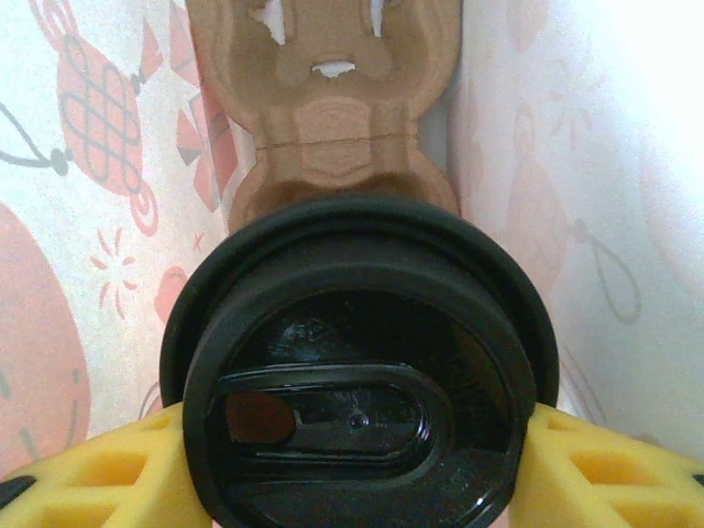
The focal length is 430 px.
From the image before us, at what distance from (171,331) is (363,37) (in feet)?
0.587

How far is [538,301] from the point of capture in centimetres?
8.7

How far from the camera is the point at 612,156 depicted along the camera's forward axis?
0.088 m

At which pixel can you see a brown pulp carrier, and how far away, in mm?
(330, 110), 213 mm

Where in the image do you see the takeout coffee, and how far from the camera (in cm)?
(358,374), 7.8 cm

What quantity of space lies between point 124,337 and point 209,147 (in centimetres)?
10.3

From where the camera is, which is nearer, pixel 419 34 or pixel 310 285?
pixel 310 285

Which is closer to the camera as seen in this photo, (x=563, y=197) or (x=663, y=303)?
(x=663, y=303)

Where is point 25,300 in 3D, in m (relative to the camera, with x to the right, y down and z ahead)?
(-0.059, 0.006, 0.077)

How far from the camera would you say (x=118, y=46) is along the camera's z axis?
0.117 meters

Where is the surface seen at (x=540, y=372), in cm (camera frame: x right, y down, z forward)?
(3.9, 2.2, 9.0)

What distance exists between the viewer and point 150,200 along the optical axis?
129 mm

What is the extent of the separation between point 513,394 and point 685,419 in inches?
1.16

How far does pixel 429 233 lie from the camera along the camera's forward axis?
0.084 meters

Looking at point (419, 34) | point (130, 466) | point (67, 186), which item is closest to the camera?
point (130, 466)

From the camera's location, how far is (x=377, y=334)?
78mm

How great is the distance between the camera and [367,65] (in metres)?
0.213

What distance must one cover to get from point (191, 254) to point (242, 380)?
0.305 feet

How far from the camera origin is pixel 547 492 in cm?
5.8
